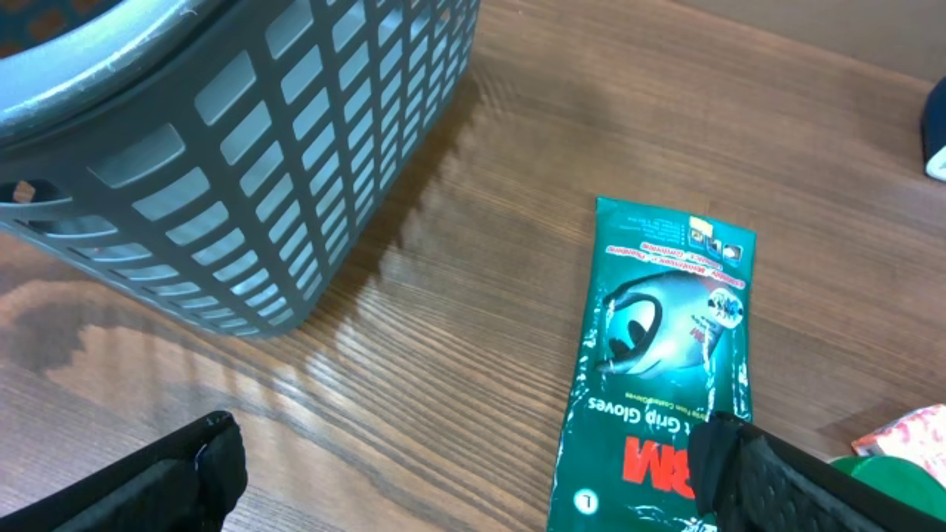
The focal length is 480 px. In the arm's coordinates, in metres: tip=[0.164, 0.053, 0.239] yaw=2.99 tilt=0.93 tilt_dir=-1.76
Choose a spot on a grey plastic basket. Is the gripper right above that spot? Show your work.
Grey plastic basket: pixel (198, 178)
Spot straight below the gripper: (447, 491)
Gap right in the picture ≈ -0.096 m
Gap up in the picture ≈ 0.091 m
Picture right, in the arm's axes = (cos(yaw), sin(yaw)) = (cos(2.99), sin(2.99)) = (-0.989, 0.151)
Picture up, in the arm's axes = (-sin(yaw), cos(yaw)) = (-0.151, -0.989)
Move = gap right × picture right + gap up × picture up = -0.096 × (-0.989, 0.151) + 0.091 × (-0.151, -0.989) = (0.081, -0.104) m
New position = tip + move = (0.164, 0.053) + (0.081, -0.104) = (0.245, -0.051) m
Length of the move = √(0.081² + (-0.104)²) = 0.132 m
Lined up (within 0.02 m)? 0.132 ≥ 0.02, so no
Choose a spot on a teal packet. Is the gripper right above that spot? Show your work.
Teal packet: pixel (661, 367)
Spot straight below the gripper: (447, 491)
Gap right in the picture ≈ 0.155 m
Gap up in the picture ≈ 0.085 m
Picture right, in the arm's axes = (cos(yaw), sin(yaw)) = (cos(2.99), sin(2.99)) = (-0.989, 0.151)
Picture up, in the arm's axes = (-sin(yaw), cos(yaw)) = (-0.151, -0.989)
Move = gap right × picture right + gap up × picture up = 0.155 × (-0.989, 0.151) + 0.085 × (-0.151, -0.989) = (-0.166, -0.061) m
New position = tip + move = (0.164, 0.053) + (-0.166, -0.061) = (-0.002, -0.008) m
Length of the move = √((-0.166)² + (-0.061)²) = 0.177 m
Lined up (within 0.02 m)? 0.177 ≥ 0.02, so no
